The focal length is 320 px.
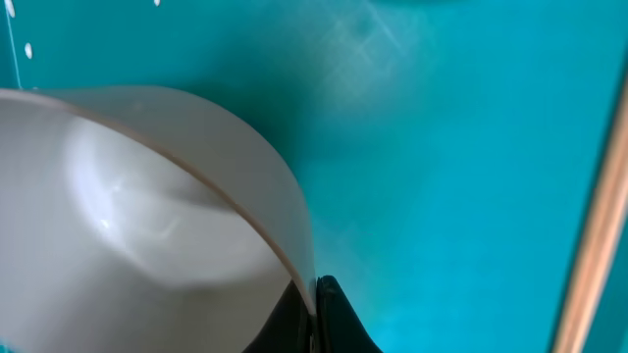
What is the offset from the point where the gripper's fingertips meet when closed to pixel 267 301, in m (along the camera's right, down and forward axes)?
(-0.020, 0.021, 0.045)

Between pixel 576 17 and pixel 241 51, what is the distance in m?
0.14

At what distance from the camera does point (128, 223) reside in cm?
13.8

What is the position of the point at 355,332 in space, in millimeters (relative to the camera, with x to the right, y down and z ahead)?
(8, 30, 61)

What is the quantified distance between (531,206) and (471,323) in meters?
0.07

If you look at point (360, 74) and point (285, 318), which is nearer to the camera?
point (285, 318)

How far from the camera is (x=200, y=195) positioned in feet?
0.45

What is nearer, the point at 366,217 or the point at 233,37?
the point at 233,37

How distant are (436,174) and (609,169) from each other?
85 millimetres

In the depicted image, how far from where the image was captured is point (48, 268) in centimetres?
12.2

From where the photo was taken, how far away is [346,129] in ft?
0.46

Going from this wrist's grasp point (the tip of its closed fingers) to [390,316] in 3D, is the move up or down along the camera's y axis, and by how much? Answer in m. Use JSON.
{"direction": "down", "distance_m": 0.038}

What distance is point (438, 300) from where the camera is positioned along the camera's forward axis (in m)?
0.16

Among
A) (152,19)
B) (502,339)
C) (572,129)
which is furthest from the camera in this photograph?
(502,339)

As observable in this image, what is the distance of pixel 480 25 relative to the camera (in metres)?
0.13

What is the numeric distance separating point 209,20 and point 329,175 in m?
0.08

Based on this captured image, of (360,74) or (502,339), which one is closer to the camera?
(360,74)

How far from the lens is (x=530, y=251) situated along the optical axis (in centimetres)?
16.1

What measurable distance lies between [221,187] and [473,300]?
0.505 ft

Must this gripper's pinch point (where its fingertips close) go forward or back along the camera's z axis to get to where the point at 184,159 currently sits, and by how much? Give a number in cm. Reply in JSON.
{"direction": "back", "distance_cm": 2.7}

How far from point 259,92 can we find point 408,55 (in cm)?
6.5

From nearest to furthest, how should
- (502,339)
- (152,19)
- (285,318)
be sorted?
(285,318), (152,19), (502,339)

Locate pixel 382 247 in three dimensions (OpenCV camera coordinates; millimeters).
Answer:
(33, 34, 155)

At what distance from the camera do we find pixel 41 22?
122 millimetres

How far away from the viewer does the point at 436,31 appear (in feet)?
0.44

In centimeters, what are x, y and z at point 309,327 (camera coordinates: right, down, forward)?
(-0.1, 3.4, 7.1)

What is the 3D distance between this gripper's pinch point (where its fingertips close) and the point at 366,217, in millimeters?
63
